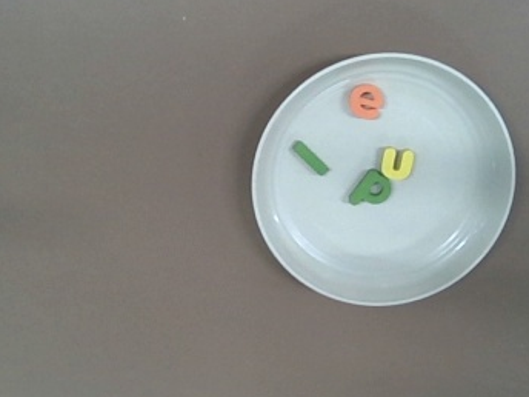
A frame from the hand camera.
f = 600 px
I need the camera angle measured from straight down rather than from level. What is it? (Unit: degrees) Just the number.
17

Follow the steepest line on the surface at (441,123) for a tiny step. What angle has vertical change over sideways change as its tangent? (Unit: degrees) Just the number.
9

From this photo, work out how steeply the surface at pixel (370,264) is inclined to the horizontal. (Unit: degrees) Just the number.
16

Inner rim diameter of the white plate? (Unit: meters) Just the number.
0.189

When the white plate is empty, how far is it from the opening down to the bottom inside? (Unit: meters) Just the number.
0.021

